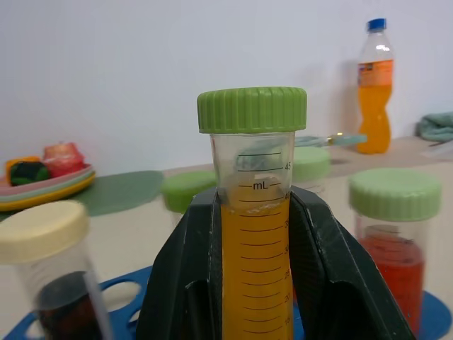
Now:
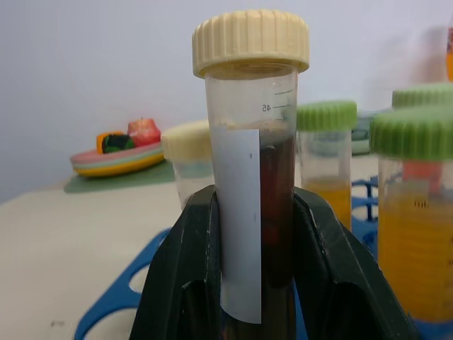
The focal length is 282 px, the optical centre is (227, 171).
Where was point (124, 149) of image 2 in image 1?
[36, 180]
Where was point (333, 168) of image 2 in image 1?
hidden
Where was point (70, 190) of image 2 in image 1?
out of view
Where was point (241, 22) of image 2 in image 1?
moved
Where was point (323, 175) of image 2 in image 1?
hidden
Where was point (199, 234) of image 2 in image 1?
on the gripper
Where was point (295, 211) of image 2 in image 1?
on the gripper
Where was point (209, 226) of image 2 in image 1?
on the gripper
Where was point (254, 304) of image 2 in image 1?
out of view
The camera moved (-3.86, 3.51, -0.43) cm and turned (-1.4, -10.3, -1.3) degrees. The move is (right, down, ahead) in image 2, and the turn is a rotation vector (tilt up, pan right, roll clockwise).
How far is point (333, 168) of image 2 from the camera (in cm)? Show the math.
Match in image 1: hidden, so can't triangulate
Depth ≈ 14.9 cm
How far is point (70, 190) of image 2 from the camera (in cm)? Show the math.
Match in image 1: out of view, so can't triangulate
Depth ≈ 46.2 cm
